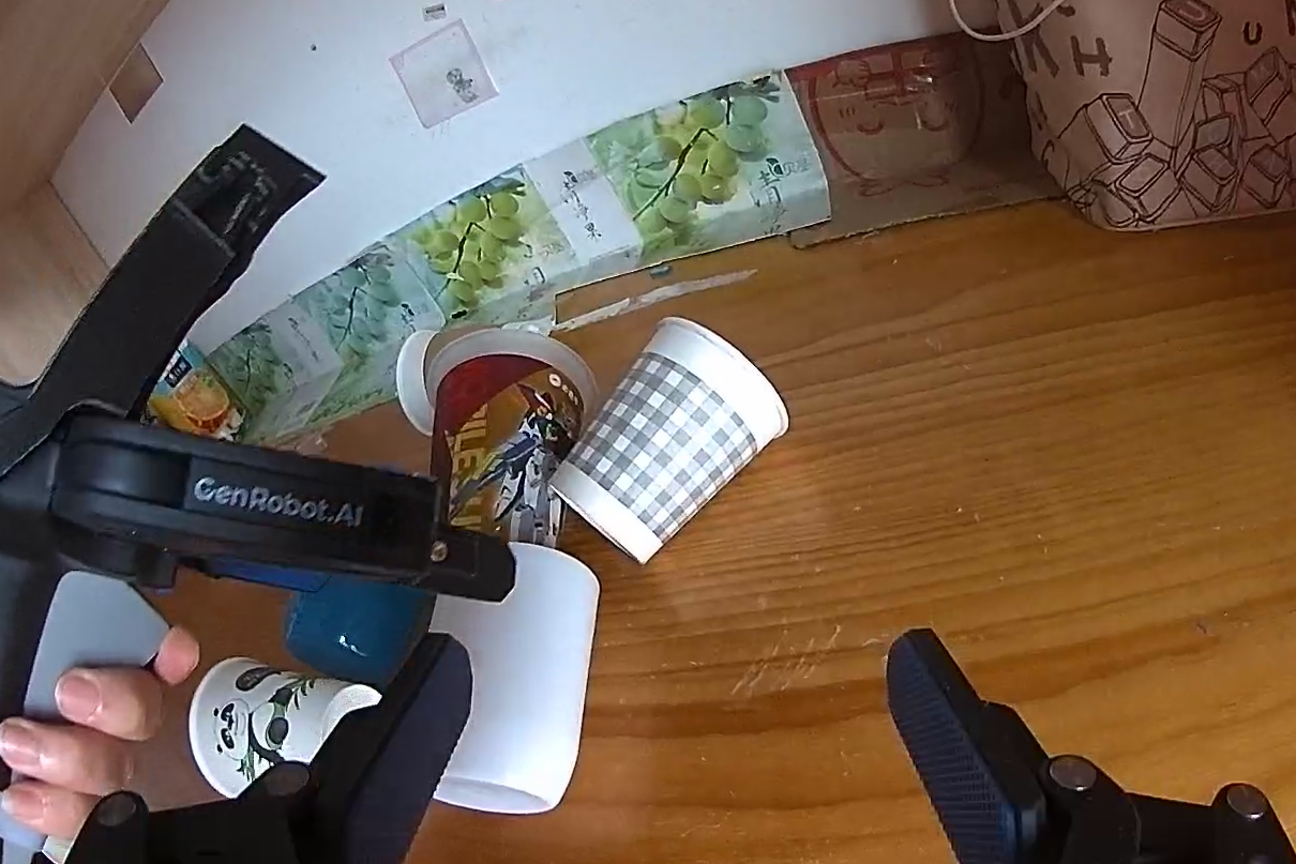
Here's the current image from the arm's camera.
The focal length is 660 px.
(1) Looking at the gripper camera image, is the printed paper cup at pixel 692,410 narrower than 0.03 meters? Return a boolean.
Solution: false
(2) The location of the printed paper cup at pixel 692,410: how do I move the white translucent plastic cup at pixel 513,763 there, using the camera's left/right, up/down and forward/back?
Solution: 0.058 meters right, 0.117 meters up, 0.059 meters forward
